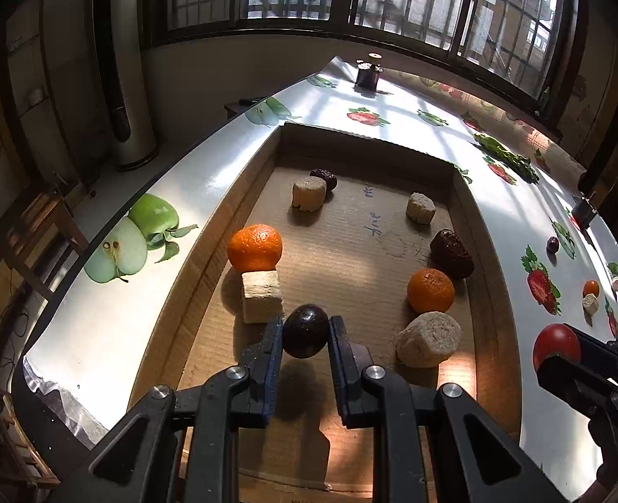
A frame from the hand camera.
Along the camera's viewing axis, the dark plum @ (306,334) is 10.9cm out.
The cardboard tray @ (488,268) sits 16.4cm from the camera.
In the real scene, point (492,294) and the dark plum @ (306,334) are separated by 14.5cm, point to point.
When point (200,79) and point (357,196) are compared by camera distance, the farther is point (200,79).
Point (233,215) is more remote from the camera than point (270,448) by 7.7cm.
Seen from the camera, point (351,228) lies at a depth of 20.4cm.
